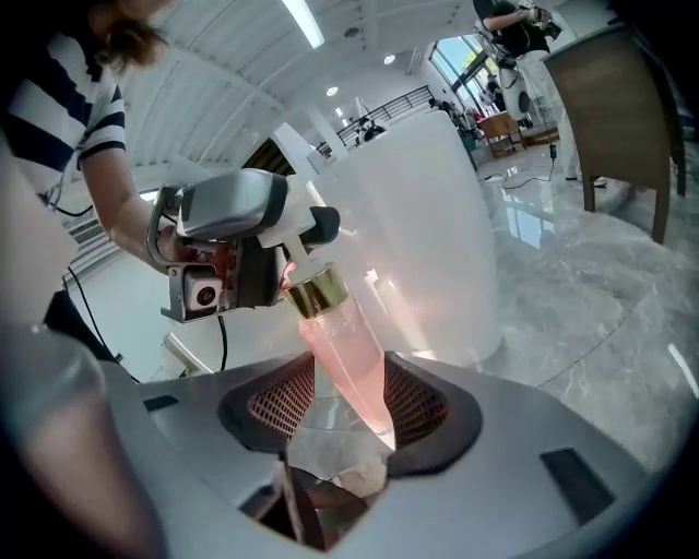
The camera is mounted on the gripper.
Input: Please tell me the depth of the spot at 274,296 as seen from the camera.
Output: ~13.4 cm
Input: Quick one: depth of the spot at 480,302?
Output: ~27.5 cm
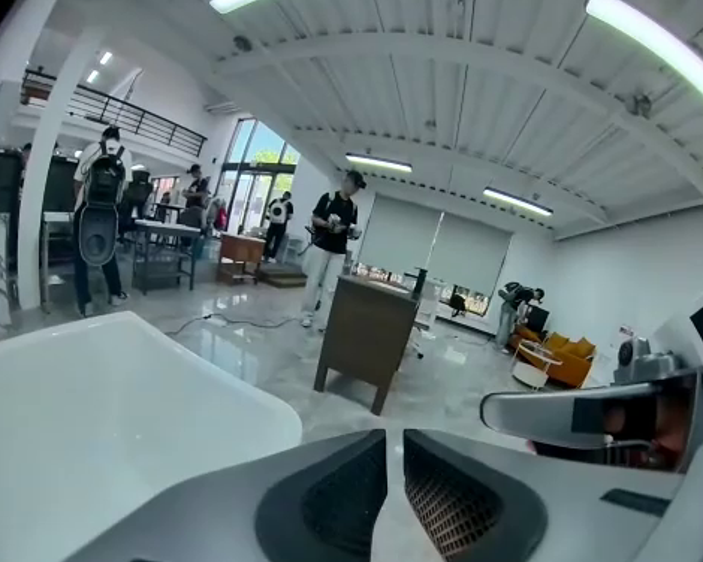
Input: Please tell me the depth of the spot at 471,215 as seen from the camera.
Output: ~433.4 cm
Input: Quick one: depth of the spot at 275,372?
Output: ~146.2 cm
